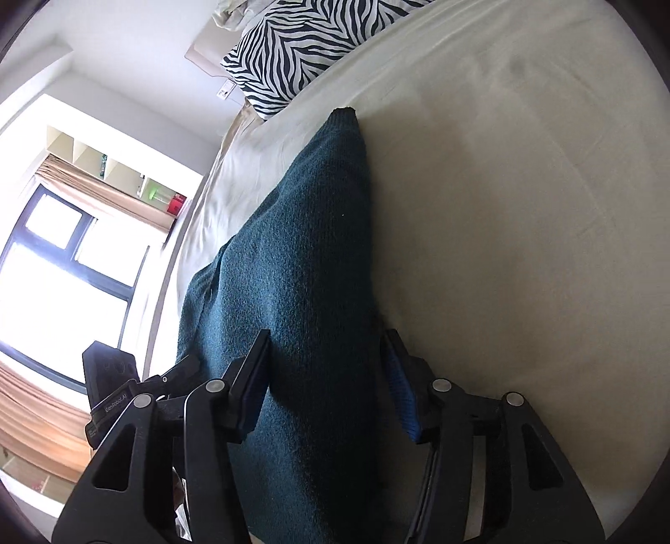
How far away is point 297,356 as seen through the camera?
0.338 ft

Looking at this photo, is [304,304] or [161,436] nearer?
[161,436]

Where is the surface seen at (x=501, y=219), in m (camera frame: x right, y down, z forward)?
(0.080, -0.023, 0.099)

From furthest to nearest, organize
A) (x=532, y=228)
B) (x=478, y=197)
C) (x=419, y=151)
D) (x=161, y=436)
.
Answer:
(x=419, y=151), (x=478, y=197), (x=532, y=228), (x=161, y=436)

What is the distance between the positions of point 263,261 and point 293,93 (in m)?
0.553

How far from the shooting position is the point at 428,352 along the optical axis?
10.4cm

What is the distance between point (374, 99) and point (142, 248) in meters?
2.653

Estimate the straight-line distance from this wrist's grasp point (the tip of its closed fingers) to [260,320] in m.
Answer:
0.040

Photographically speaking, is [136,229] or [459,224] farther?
[136,229]

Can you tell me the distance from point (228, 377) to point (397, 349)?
0.065 m

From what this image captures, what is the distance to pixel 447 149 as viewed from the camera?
0.447ft

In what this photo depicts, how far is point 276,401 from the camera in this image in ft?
0.332

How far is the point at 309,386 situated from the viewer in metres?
0.096

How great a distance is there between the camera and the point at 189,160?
1682 mm

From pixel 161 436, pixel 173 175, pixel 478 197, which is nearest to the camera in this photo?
pixel 161 436

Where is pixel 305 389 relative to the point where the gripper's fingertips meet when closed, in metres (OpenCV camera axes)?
(-0.010, 0.013, -0.033)

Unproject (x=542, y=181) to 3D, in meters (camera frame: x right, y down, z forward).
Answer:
(0.102, -0.041, 0.086)

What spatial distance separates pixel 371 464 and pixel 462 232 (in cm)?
11.6

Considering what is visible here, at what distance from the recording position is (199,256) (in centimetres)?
47.4

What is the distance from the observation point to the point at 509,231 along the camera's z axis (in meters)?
0.094

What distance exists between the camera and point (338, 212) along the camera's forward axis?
0.133 meters

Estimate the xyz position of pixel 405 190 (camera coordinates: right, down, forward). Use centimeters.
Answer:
(4.8, -4.8, 15.1)

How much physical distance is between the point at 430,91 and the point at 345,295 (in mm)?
186

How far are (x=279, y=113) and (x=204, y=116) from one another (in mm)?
1663

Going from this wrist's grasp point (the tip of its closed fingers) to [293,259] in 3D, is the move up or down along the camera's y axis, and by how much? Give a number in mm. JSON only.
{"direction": "up", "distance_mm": 41}

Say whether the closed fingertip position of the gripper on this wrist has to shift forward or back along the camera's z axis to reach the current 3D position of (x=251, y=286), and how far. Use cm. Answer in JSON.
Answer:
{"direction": "forward", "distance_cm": 2.7}

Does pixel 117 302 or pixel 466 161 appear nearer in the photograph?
pixel 466 161
